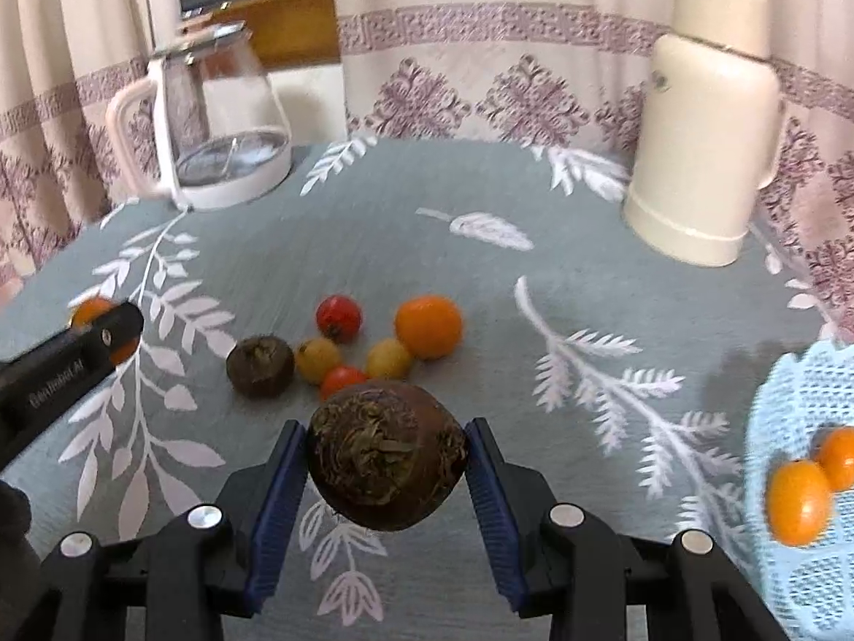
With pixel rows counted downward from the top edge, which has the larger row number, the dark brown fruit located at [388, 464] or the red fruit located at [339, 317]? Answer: the dark brown fruit
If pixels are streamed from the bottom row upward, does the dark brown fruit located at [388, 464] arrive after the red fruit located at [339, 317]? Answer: no
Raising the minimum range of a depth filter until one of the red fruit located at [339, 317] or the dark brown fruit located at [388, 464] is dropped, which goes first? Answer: the dark brown fruit
